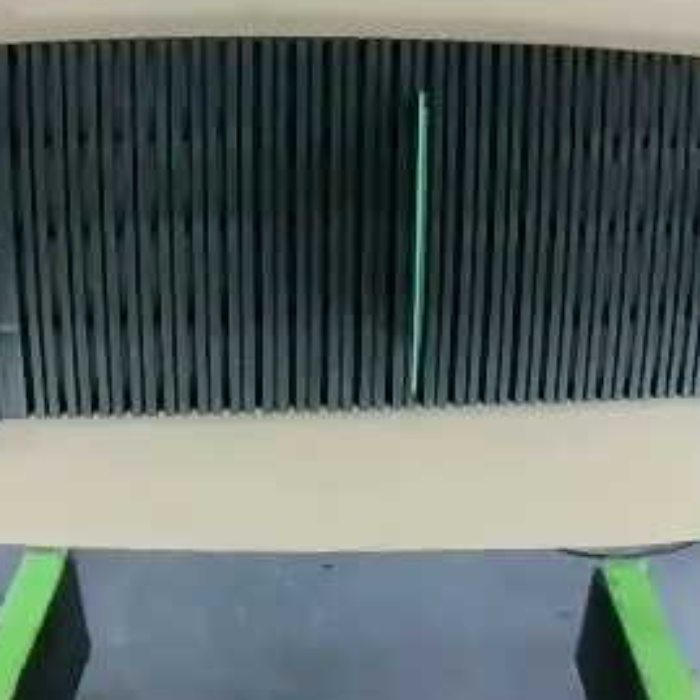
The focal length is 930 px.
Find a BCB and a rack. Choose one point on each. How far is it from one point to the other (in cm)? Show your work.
BCB: pixel (417, 243), depth ≈ 43.6 cm
Rack: pixel (188, 230), depth ≈ 42.4 cm
Difference across the image ≈ 10.7 cm
Depth difference = 43.6 − 42.4 = 1.2 cm
Total distance = √(difference across the image² + depth difference²) = √(10.7² + 1.2²) = 10.8 cm
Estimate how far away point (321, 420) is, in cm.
47.5
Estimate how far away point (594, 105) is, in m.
0.428
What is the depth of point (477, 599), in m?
1.551
